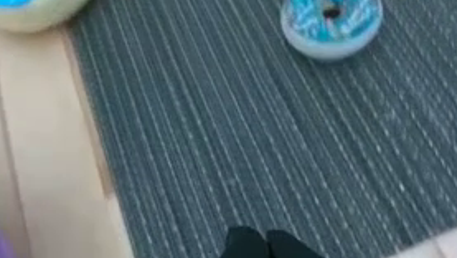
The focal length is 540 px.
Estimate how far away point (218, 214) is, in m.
0.244
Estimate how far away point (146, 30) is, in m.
0.303
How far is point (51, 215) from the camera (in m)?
0.264
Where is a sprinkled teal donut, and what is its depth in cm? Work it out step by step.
Pixel: (330, 10)
Edges: (281, 15), (381, 15)
Size in the image = 381 - 281 = 100 px
Physical size: about 4.8 cm
Distance = focal length * physical size / size in the image = 540 * 4.8 / 100 = 25.9 cm
